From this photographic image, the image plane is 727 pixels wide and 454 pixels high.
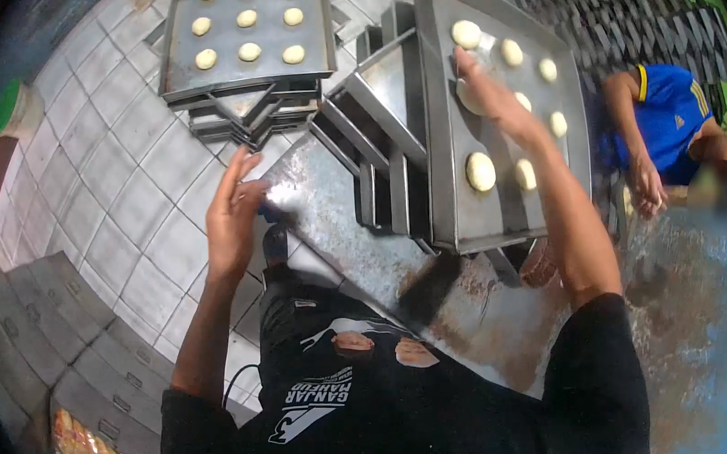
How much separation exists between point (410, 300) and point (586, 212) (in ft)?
1.793

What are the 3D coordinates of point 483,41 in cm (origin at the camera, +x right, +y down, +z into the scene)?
(21.2, -34.2, 39.2)

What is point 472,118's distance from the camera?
0.400m

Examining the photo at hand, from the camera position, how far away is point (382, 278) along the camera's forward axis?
699mm

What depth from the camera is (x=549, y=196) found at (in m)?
0.302

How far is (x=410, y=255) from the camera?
0.724m

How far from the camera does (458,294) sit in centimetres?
80.3

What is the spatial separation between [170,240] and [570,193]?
4.703ft

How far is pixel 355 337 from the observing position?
361 millimetres

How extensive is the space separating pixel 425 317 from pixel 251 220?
61.2 cm

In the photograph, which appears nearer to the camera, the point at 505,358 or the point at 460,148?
the point at 460,148

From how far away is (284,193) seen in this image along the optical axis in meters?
0.588

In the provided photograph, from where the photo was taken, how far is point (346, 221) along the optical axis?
65.1 centimetres

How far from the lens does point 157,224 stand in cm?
108.4

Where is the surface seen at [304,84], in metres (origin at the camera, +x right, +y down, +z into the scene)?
(-0.200, -0.468, 0.823)

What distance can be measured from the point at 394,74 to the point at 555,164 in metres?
0.279

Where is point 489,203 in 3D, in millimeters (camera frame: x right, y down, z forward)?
(199, -38, 411)

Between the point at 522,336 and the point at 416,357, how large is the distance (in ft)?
3.039

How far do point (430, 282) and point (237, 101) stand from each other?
2.396 ft
